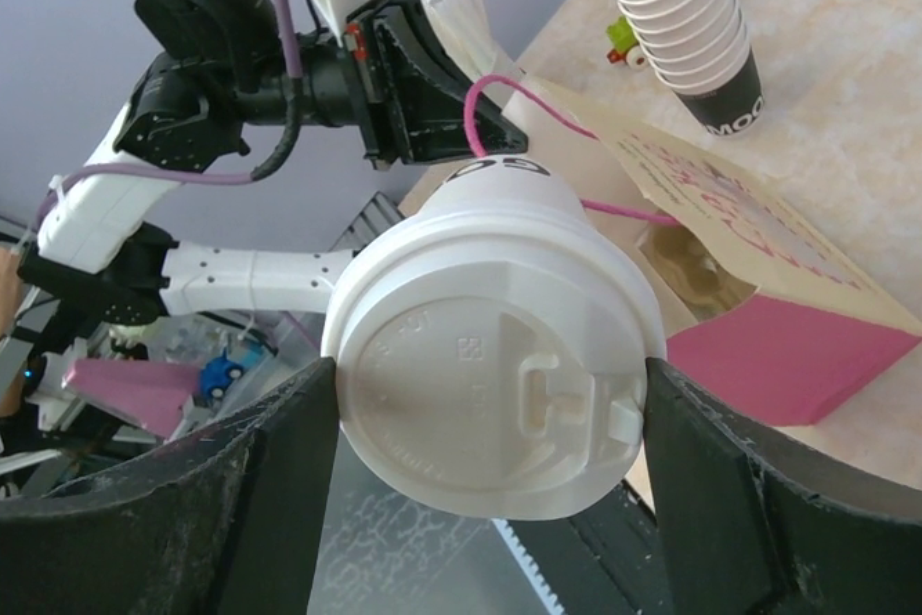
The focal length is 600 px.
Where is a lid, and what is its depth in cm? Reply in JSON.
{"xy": [491, 335], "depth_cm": 13.4}
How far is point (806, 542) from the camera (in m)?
0.068
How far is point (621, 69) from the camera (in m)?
0.753
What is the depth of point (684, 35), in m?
0.490
